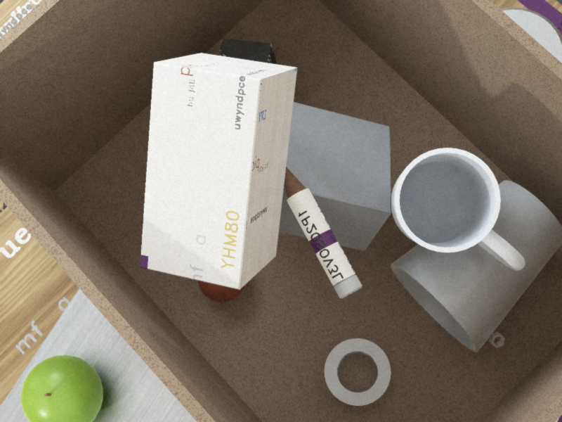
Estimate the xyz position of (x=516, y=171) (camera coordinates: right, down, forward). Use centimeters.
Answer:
(18.9, -3.2, 71.1)

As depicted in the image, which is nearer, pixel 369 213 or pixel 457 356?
pixel 369 213

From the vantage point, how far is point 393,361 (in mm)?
714

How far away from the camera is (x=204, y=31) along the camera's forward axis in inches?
29.65

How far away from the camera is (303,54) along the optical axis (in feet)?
2.554

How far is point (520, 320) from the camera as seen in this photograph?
0.712 meters

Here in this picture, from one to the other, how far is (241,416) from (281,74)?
24.2cm

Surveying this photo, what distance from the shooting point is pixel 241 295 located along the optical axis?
2.417 feet

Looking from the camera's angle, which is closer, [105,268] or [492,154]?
[105,268]

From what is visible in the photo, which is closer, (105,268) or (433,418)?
(105,268)

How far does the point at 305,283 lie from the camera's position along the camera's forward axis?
28.90 inches

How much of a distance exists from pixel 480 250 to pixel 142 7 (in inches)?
11.93

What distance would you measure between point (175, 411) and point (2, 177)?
0.262 m

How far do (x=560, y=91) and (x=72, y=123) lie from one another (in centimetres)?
37.4

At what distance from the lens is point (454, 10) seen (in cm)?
57.5

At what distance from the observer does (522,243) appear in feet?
2.117

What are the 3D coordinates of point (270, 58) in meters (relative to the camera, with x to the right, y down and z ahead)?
(-0.009, -0.122, 0.710)
